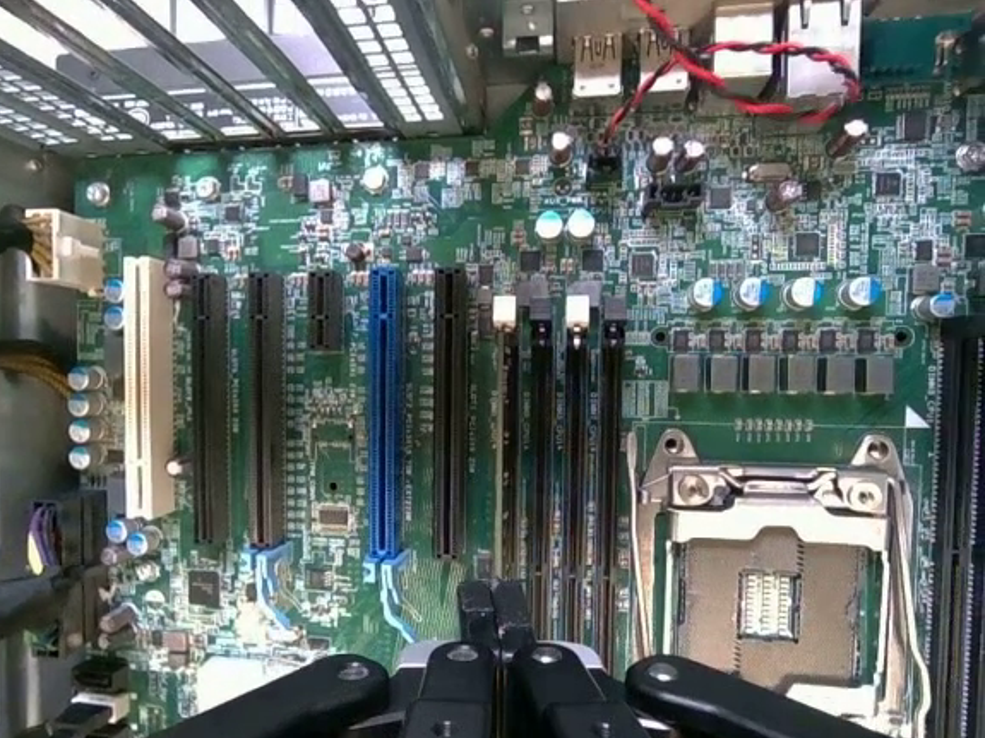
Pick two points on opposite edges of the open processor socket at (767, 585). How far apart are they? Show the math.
Real size: about 7.5 cm
Opposite edges: (636, 582), (912, 589)
Size in the image = sqrt((912 - 636)^2 + (589 - 582)^2) = 276 px
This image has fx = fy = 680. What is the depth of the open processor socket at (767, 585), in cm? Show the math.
Distance from the camera = focal length * real size / size in the image = 680 * 7.5 / 276 = 18.5 cm
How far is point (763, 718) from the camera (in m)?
0.091
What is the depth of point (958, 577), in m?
0.187
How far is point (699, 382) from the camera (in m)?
0.198
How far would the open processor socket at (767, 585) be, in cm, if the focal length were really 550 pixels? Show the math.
Distance from the camera = focal length * real size / size in the image = 550 * 7.5 / 276 = 14.9 cm
